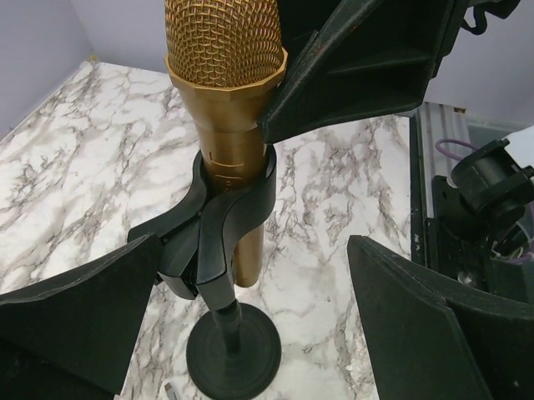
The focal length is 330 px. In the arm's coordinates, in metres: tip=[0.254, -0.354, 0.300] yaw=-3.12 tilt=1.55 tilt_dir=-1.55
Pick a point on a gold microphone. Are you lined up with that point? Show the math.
Gold microphone: at (227, 57)
Where the gripper would land if lowered vertically: (257, 373)
Offset right in the image: about -0.009 m
Offset up in the image: about 0.032 m
Image right, in the arm's axes = (cos(yaw), sin(yaw)) = (cos(-3.12), sin(-3.12)) = (-1.000, -0.022)
Image up, in the arm's axes = (-sin(yaw), cos(yaw)) = (0.022, -1.000)
Move = offset right * image right + offset up * image up = -0.009 * (-1.000, -0.022) + 0.032 * (0.022, -1.000) = (0.010, -0.032) m
Goal = tip + move = (0.254, -0.354) + (0.010, -0.032) = (0.264, -0.386) m
Length of the move = sqrt(0.010^2 + (-0.032)^2) = 0.034 m
Lined up (within 0.02 m)? 0.034 >= 0.02, so no
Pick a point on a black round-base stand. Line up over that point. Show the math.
Black round-base stand: at (232, 356)
Where the gripper would land if lowered vertically: (257, 373)
Offset right in the image: about -0.029 m
Offset up in the image: about 0.017 m
Image right, in the arm's axes = (cos(yaw), sin(yaw)) = (cos(-3.12), sin(-3.12)) = (-1.000, -0.022)
Image up, in the arm's axes = (-sin(yaw), cos(yaw)) = (0.022, -1.000)
Move = offset right * image right + offset up * image up = -0.029 * (-1.000, -0.022) + 0.017 * (0.022, -1.000) = (0.029, -0.016) m
Goal = tip + move = (0.254, -0.354) + (0.029, -0.016) = (0.283, -0.370) m
Length of the move = sqrt(0.029^2 + (-0.016)^2) = 0.033 m
Lined up before moving (within 0.02 m)? 0.033 >= 0.02, so no
